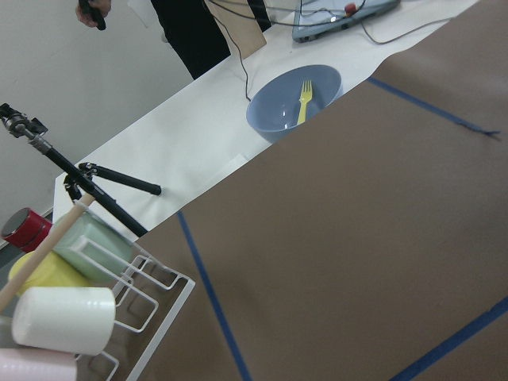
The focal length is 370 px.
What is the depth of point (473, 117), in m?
0.472
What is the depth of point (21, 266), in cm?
40.4
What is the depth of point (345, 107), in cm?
59.9
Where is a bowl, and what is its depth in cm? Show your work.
Pixel: (274, 107)
Edge pixels: (251, 126), (335, 69)
Apparent size = √((335 − 251)² + (126 − 69)²) = 102 px
True size ≈ 19.2 cm
Distance = focal length × true size / apparent size = 370 × 19.2 / 102 = 69.6 cm
